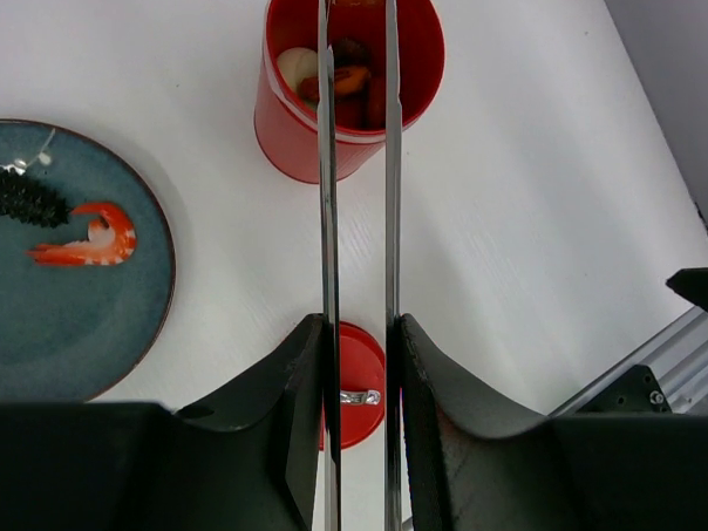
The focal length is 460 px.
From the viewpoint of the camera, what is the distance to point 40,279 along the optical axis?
338 millimetres

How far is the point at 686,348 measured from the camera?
49.7 centimetres

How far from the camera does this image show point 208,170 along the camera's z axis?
37.6cm

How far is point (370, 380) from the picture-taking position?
38.6 cm

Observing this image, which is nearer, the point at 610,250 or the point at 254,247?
the point at 254,247

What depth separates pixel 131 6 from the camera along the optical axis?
0.36 meters

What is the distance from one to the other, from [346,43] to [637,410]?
0.44 m

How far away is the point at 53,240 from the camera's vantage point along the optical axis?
13.41 inches

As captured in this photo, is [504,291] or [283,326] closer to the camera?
[283,326]

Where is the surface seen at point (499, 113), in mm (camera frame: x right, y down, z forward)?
(142, -149, 444)

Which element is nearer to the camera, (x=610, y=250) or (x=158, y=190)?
(x=158, y=190)

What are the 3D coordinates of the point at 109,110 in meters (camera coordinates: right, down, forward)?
(-0.192, -0.122, 0.359)

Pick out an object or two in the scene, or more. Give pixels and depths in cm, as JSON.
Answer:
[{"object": "plate", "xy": [46, 325], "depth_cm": 33.8}, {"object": "open lunch box", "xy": [292, 126], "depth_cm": 27.4}]

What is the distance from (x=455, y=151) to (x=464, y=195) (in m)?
0.04

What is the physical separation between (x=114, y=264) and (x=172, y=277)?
0.158 feet

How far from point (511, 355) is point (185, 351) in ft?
0.99

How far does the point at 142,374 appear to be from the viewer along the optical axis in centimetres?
36.2

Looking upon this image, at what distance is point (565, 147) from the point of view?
0.46 meters
